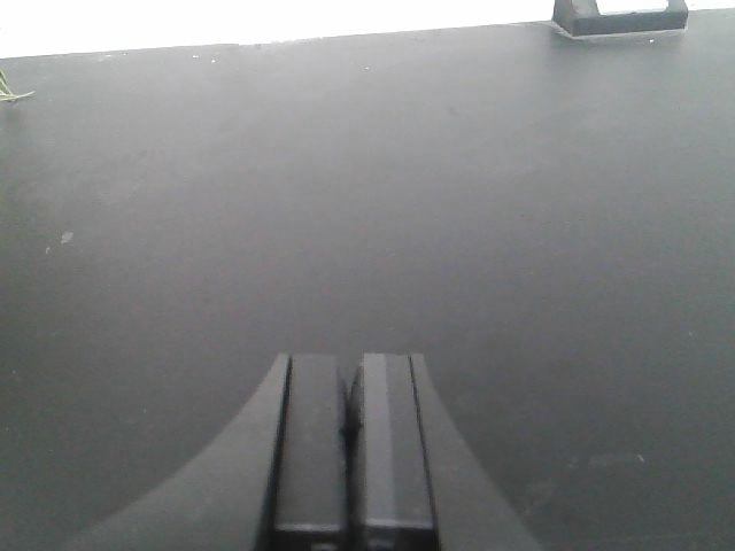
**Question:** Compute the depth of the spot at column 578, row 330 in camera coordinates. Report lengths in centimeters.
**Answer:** 29.8 cm

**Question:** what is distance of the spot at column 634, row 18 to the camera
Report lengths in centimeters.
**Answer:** 78.8 cm

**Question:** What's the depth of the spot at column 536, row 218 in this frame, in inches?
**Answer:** 15.3 in

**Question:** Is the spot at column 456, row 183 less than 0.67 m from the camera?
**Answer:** yes

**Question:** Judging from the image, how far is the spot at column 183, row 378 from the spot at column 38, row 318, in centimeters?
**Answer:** 11.4 cm

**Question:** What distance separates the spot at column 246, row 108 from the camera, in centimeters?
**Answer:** 61.3 cm

